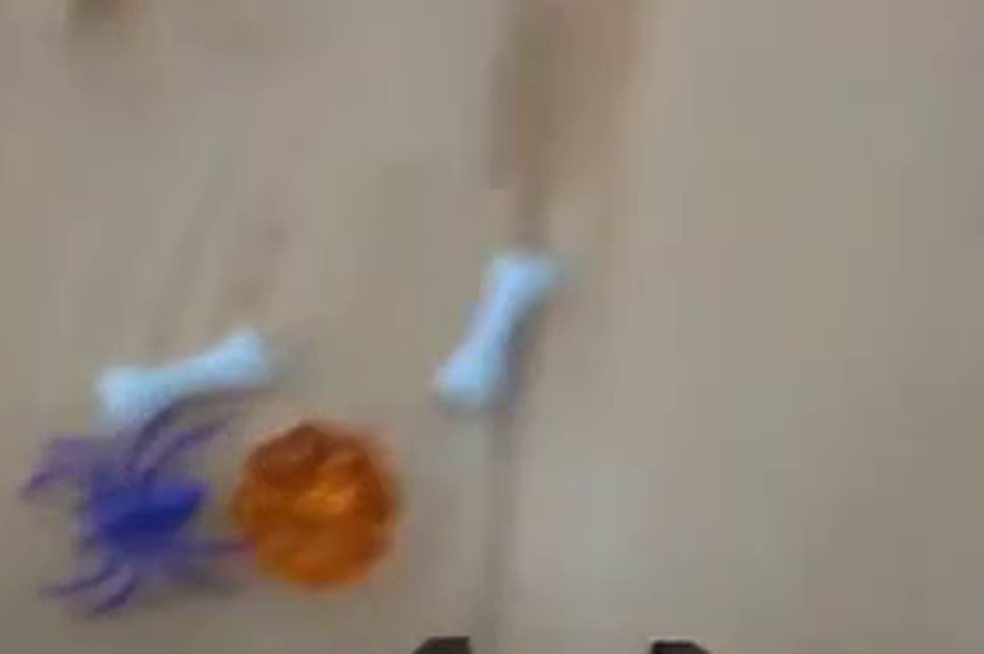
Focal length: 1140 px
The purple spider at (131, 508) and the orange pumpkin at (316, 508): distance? 26 millimetres.
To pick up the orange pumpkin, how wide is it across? 24 millimetres.
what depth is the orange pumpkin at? 164 millimetres.
